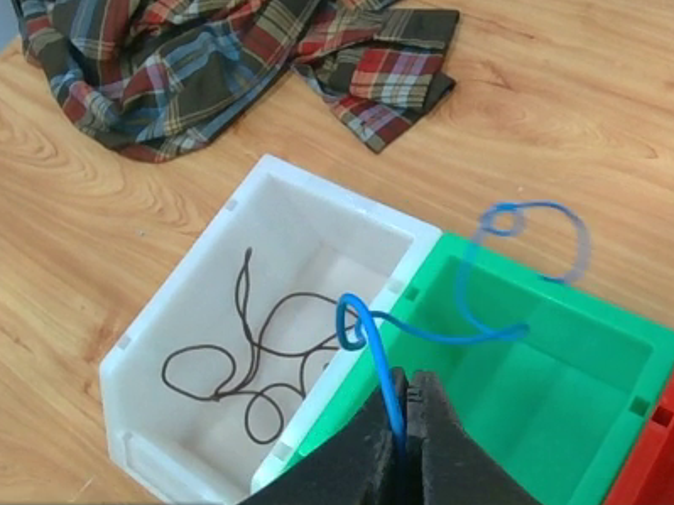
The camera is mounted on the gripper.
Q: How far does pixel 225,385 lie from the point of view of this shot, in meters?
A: That's 0.431 meters.
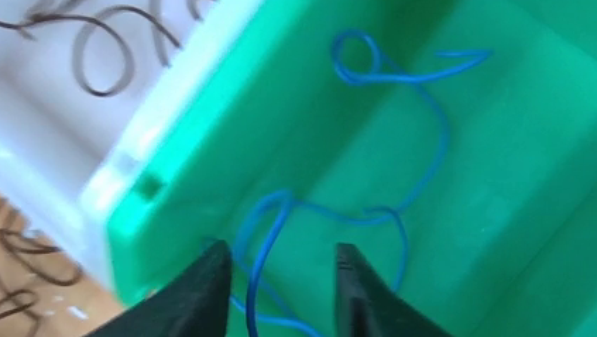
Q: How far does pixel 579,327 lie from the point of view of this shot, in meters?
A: That's 0.141 meters.
